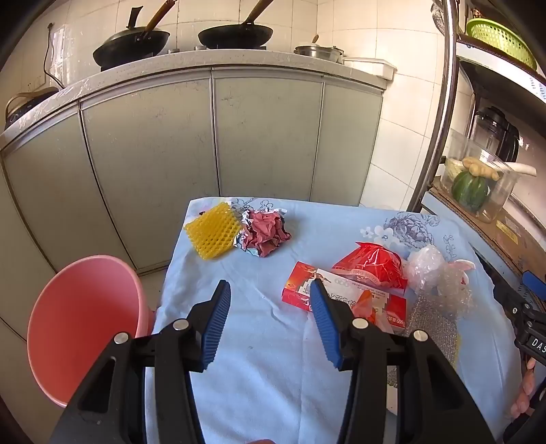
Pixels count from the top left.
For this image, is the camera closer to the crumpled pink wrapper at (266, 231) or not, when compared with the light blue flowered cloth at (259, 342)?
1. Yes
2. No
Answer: 2. No
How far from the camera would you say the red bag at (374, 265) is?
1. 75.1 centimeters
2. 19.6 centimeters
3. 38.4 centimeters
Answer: 2. 19.6 centimeters
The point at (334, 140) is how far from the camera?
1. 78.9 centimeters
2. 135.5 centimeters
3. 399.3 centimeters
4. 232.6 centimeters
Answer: 1. 78.9 centimeters
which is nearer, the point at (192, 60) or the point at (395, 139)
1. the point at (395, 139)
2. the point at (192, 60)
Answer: 2. the point at (192, 60)
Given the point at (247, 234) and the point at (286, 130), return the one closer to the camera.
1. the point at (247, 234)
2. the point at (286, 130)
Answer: 1. the point at (247, 234)
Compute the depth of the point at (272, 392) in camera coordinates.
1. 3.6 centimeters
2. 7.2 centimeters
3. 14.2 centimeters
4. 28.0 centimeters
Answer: 3. 14.2 centimeters
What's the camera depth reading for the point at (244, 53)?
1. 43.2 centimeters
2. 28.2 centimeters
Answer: 1. 43.2 centimeters
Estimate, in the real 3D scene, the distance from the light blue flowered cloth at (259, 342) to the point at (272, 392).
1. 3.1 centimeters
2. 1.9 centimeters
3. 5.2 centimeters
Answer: 3. 5.2 centimeters
